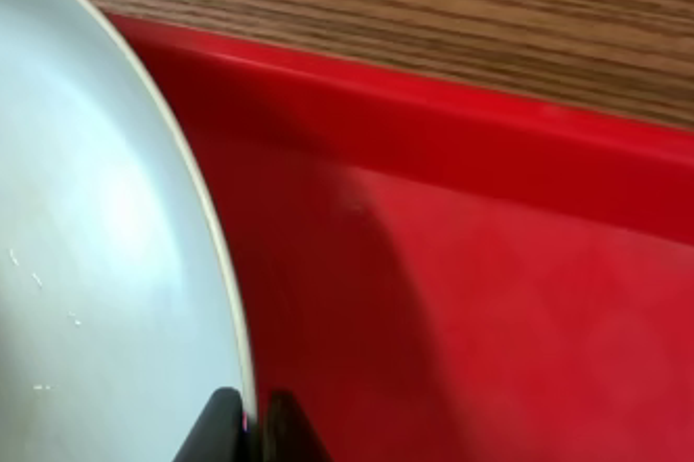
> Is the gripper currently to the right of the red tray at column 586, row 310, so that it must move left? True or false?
False
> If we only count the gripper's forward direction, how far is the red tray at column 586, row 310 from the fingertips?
About 2.3cm
